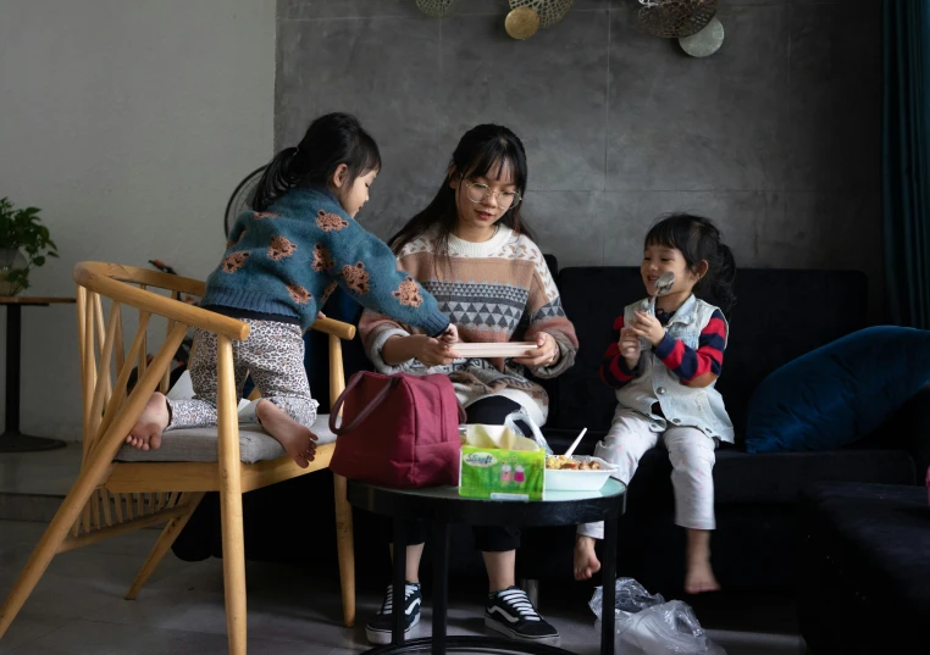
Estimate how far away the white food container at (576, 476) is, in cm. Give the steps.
Edge pixels: (544, 472), (616, 472)
Real size ≈ 10.5 cm
Size in the image = 616 − 544 = 72 px
Focal length ≈ 930 px
Distance = focal length × real size ÷ size in the image = 930 × 10.5 ÷ 72 = 135.6 cm
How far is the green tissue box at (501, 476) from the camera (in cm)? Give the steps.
Edge pixels: (460, 473), (544, 476)
Real size ≈ 11.9 cm
Size in the image = √((544 − 460)² + (476 − 473)²) = 84 px
Distance = focal length × real size ÷ size in the image = 930 × 11.9 ÷ 84 = 131.8 cm
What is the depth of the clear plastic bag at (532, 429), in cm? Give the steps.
Edge pixels: (505, 418), (553, 453)
Real size ≈ 10.0 cm
Size in the image = √((553 − 505)² + (453 − 418)²) = 59 px
Distance = focal length × real size ÷ size in the image = 930 × 10.0 ÷ 59 = 157.6 cm
